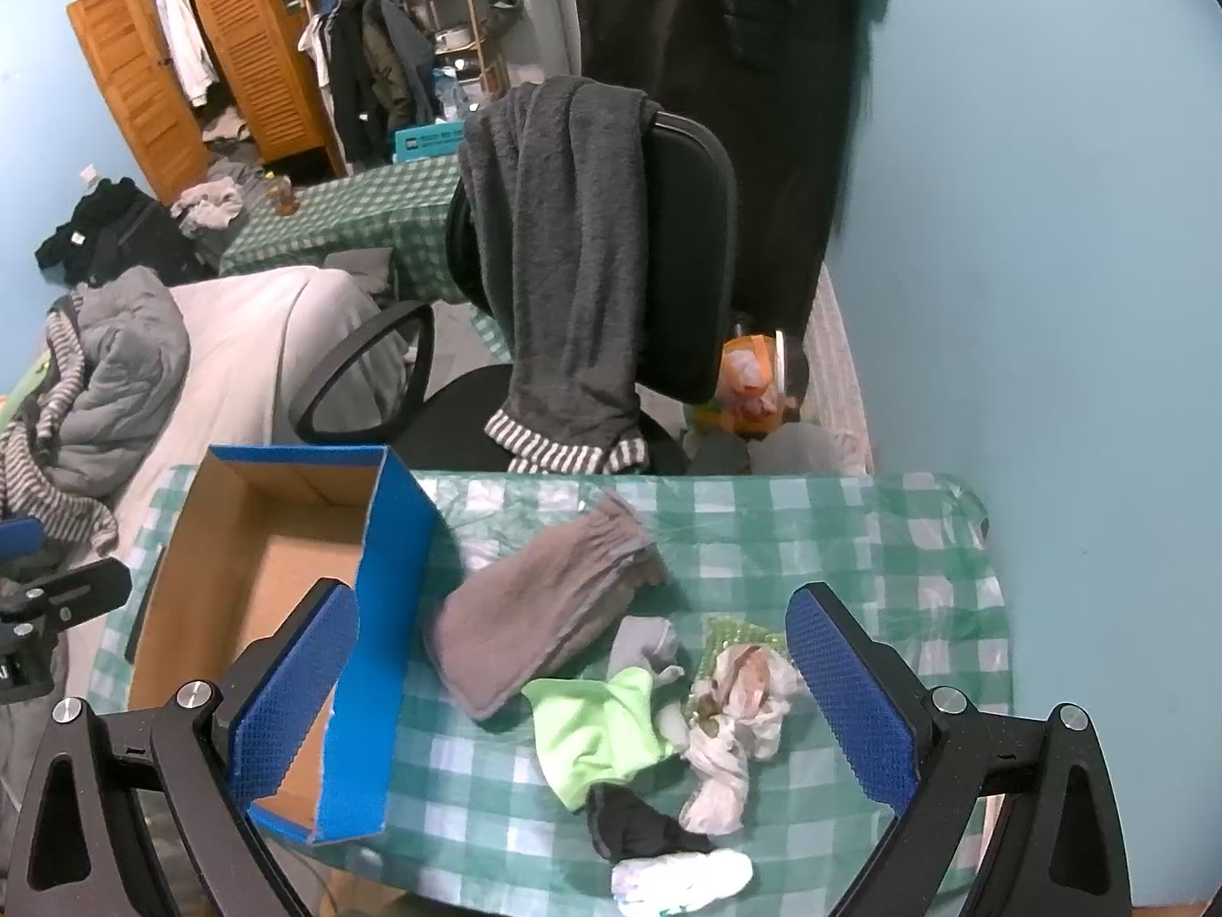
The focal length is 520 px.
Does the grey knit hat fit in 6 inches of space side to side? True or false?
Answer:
True.
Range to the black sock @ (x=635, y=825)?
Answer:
11.0 inches.
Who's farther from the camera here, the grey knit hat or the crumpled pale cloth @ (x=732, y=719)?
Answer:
The grey knit hat.
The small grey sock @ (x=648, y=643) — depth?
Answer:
13.5 inches.
